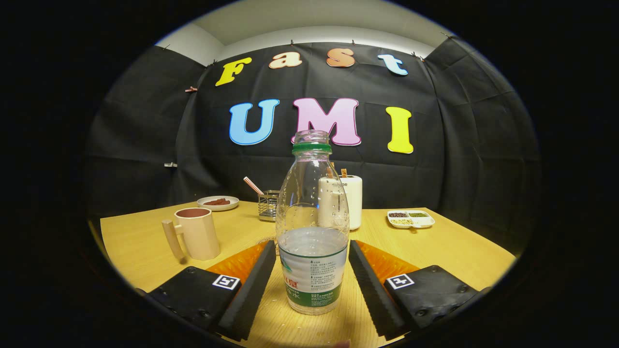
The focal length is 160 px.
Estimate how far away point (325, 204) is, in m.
0.12
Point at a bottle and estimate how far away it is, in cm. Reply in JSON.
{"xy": [312, 226], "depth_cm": 11.2}
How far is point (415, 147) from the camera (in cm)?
70.3
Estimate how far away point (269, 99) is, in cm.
78.3
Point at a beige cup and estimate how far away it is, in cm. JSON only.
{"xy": [194, 218], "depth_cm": 21.7}
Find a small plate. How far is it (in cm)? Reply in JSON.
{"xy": [215, 208], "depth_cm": 55.8}
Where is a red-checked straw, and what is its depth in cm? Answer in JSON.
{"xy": [245, 179], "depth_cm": 45.6}
